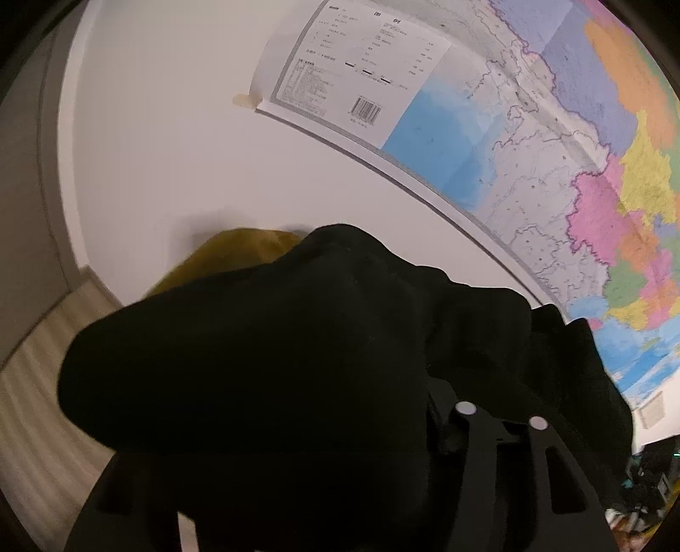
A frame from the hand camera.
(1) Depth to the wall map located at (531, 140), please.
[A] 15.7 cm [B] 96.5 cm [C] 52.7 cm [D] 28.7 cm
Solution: [A]
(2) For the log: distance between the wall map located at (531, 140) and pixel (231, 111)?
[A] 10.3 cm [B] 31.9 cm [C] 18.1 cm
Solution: [B]
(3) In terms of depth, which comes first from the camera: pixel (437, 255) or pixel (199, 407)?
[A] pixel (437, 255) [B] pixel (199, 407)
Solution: [B]
